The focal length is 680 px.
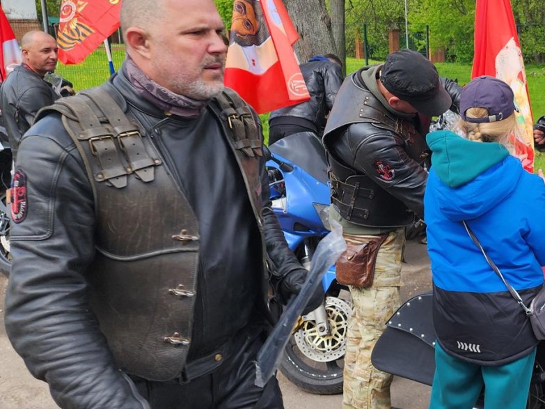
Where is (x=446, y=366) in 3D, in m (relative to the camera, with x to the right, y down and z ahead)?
(0.68, 0.64, 2.68)

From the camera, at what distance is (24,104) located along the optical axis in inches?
225

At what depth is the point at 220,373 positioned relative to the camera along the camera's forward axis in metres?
2.14

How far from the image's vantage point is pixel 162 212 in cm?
187

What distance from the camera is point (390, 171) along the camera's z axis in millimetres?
3027

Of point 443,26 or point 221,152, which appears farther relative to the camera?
point 443,26

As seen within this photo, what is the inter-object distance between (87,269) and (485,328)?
1.45 m

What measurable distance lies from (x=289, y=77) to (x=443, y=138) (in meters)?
2.46

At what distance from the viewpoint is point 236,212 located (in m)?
2.11

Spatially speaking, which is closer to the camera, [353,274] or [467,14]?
[353,274]

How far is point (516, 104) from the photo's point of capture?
13.2ft

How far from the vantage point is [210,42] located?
6.34 feet

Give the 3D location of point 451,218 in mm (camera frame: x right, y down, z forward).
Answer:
(650, 51, 2466)

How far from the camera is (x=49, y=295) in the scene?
1721 millimetres

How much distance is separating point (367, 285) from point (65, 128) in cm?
188

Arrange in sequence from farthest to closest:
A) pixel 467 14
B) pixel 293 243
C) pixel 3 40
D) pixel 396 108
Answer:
pixel 467 14 → pixel 3 40 → pixel 293 243 → pixel 396 108

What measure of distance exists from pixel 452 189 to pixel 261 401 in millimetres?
984

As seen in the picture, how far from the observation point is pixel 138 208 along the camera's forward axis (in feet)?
6.03

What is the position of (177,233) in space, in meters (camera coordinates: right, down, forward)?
(-0.26, 0.08, 1.90)

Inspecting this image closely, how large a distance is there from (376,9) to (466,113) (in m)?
23.6

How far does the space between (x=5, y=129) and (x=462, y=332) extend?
5.34 m

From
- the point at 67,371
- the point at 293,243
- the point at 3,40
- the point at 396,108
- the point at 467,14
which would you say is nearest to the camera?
the point at 67,371

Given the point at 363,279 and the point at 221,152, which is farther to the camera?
the point at 363,279
